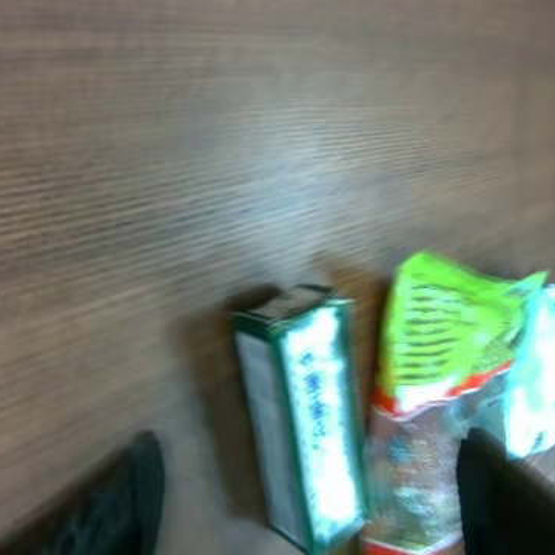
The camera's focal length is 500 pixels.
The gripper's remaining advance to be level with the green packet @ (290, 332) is 0.066 metres.
